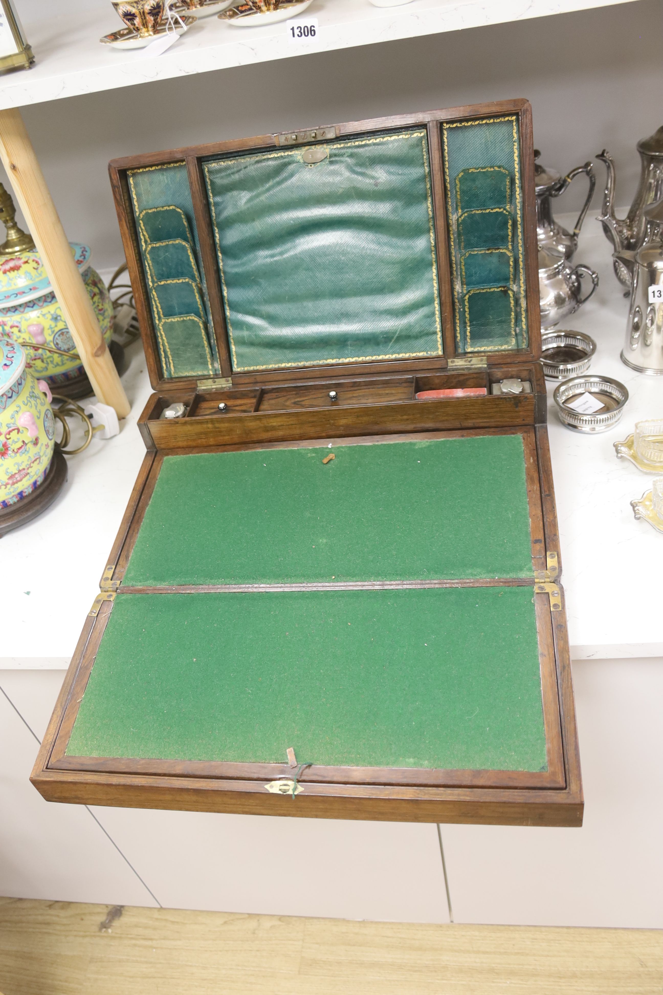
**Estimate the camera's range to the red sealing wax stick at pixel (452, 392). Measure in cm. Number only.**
119

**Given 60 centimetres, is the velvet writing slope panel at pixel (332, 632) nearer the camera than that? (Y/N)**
N

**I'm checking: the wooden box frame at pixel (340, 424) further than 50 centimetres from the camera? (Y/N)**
Y

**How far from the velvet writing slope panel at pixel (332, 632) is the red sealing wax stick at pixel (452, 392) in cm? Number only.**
29

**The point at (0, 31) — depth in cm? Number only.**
113

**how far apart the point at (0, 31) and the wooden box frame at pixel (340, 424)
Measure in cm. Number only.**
48

